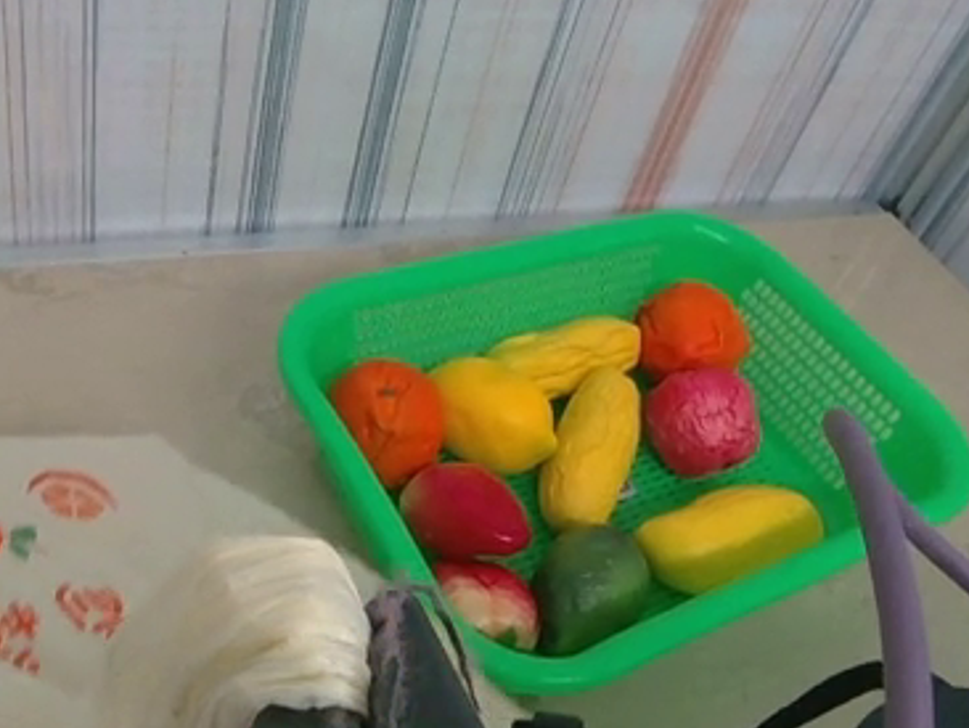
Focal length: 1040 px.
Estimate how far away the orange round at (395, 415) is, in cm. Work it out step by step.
Physical size ≈ 6.8 cm
Opposite edges: (362, 364), (427, 464)
Size in the image = sqrt((427 - 362)^2 + (464 - 364)^2) = 119 px
Distance from the camera = focal length * physical size / size in the image = 1040 * 6.8 / 119 = 59.4 cm
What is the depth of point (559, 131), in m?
0.836
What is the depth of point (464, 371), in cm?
62.8
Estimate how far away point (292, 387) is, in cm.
54.8
